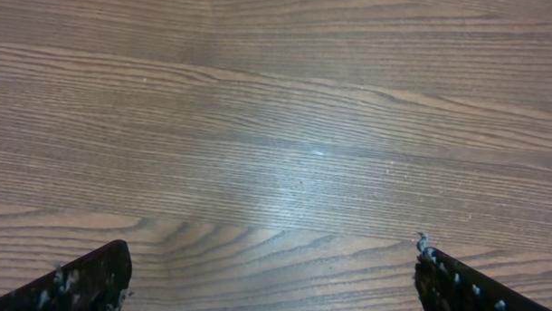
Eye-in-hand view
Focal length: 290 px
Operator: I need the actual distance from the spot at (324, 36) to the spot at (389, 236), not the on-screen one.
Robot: 22.8 cm
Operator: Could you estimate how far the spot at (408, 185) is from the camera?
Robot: 30.6 cm
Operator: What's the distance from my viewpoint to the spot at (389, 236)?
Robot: 29.3 cm
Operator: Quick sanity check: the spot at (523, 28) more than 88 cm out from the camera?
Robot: no
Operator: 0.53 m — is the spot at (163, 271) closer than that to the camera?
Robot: yes
